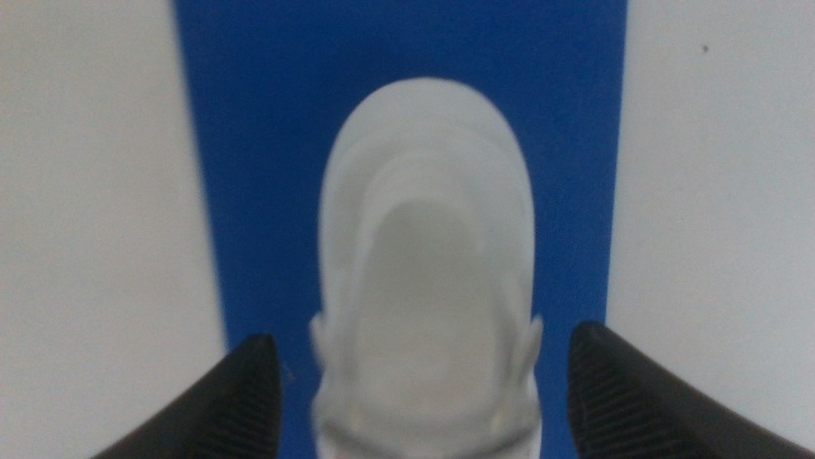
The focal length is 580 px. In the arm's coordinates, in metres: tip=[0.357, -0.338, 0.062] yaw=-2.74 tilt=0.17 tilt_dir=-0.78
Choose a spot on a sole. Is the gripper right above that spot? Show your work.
Sole: pixel (427, 287)
Where the gripper would land: (432, 305)
Gap right in the picture ≈ -0.001 m
Gap up in the picture ≈ 0.005 m
Picture right, in the arm's axes = (cos(yaw), sin(yaw)) = (cos(-2.74), sin(-2.74)) = (-0.920, -0.391)
Picture up, in the arm's axes = (-sin(yaw), cos(yaw)) = (0.391, -0.920)
Move = gap right · picture right + gap up · picture up = -0.001 · (-0.920, -0.391) + 0.005 · (0.391, -0.920) = (0.003, -0.004) m
Goal = tip + move = (0.357, -0.338) + (0.003, -0.004) = (0.360, -0.342) m
Length of the move = √(0.003² + (-0.004)²) = 0.005 m
Lined up (within 0.02 m)? 0.005 < 0.02, so yes
